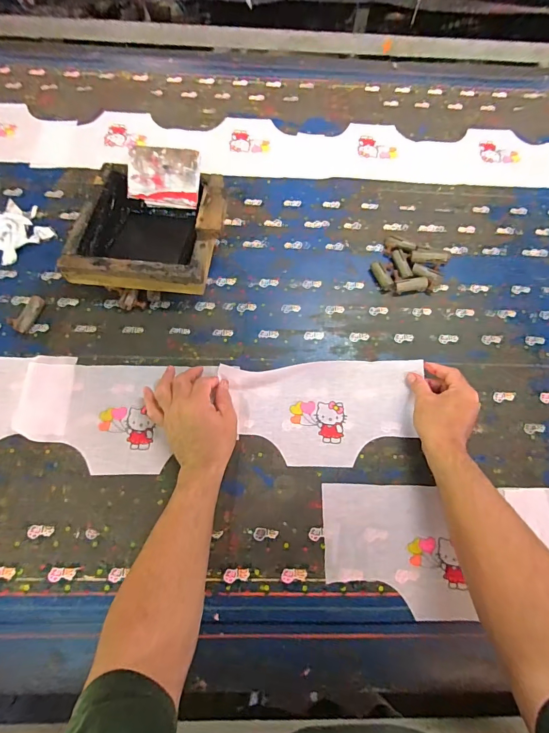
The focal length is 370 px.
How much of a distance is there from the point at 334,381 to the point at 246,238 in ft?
1.060

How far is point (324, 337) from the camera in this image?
616 mm

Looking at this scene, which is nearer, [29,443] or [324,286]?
[29,443]

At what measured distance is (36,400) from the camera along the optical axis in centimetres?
55.4

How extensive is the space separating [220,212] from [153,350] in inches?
10.12

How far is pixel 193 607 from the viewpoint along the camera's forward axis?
1.337 feet

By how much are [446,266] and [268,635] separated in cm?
65.5

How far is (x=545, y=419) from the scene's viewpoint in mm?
582

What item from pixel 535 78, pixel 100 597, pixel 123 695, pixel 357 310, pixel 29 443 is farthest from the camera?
pixel 535 78

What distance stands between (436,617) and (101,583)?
441 mm

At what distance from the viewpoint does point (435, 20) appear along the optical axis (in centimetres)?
144.5

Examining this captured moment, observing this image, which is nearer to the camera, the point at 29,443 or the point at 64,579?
the point at 64,579

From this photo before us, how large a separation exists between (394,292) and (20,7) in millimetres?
1935

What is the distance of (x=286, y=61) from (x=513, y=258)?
73.9 cm

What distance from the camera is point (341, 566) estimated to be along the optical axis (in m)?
0.492

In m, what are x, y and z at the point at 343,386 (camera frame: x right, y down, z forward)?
(0.108, 0.032, 0.577)

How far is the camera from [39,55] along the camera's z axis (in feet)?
2.897

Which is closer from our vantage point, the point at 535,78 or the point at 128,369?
the point at 128,369

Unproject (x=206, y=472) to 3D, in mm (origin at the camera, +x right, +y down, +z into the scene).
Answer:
(-88, 136, 473)

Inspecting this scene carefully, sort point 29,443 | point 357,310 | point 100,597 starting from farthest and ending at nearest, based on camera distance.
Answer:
1. point 357,310
2. point 29,443
3. point 100,597

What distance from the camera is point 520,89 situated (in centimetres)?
88.6

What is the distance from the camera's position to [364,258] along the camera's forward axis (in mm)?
676

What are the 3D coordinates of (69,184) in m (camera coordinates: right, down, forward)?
(-0.404, -0.358, 0.720)
